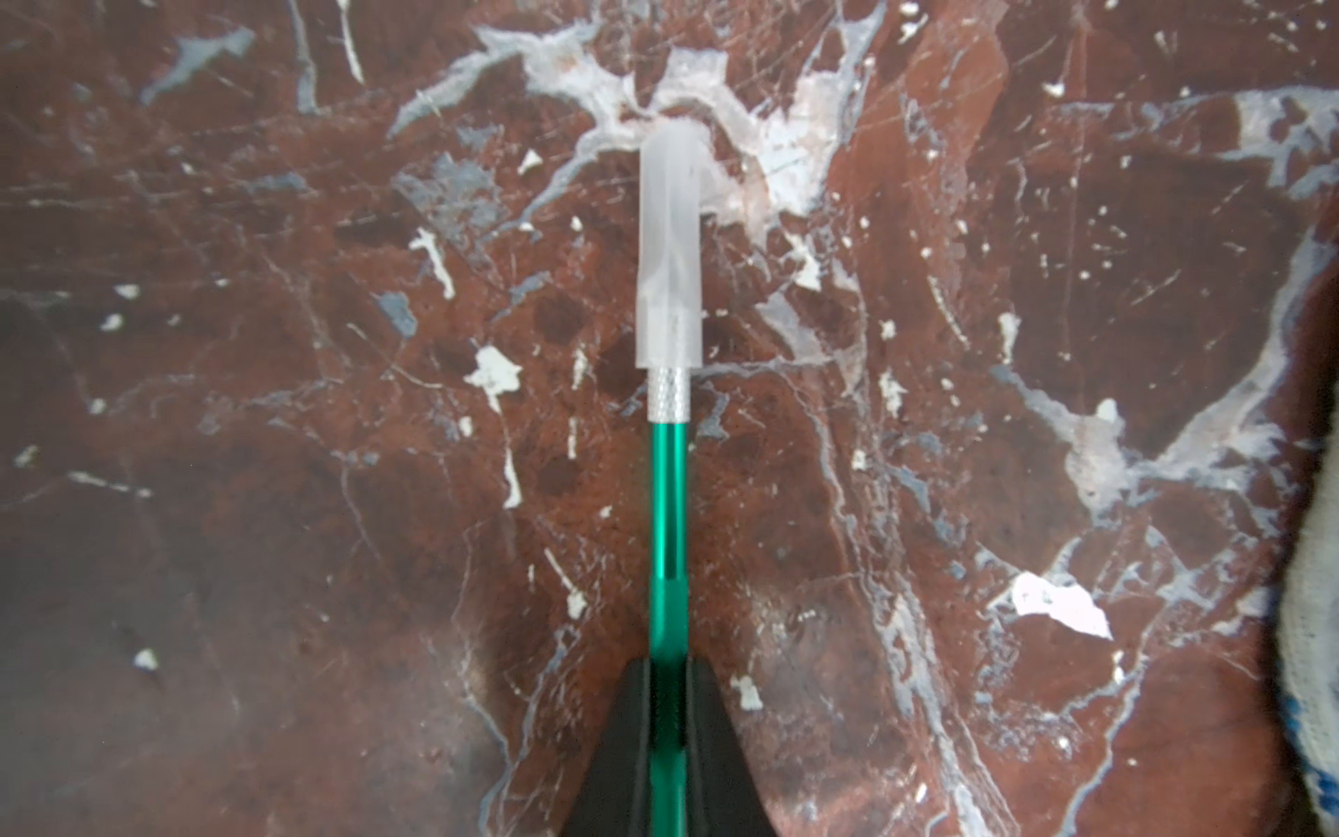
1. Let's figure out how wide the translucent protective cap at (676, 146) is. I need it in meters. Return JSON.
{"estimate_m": 0.011}
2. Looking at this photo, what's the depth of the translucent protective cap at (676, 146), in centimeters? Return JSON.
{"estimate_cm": 9.2}
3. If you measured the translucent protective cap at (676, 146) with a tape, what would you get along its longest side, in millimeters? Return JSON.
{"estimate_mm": 46}
